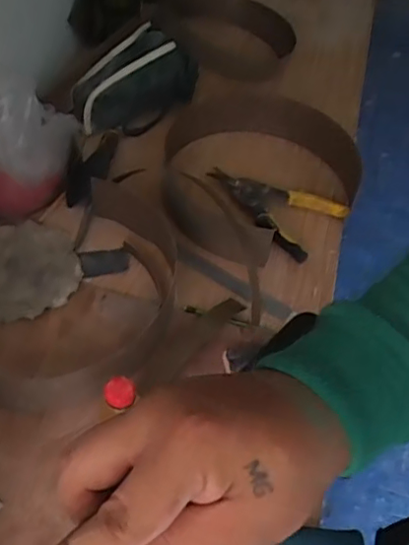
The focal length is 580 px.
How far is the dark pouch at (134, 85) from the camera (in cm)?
112.2
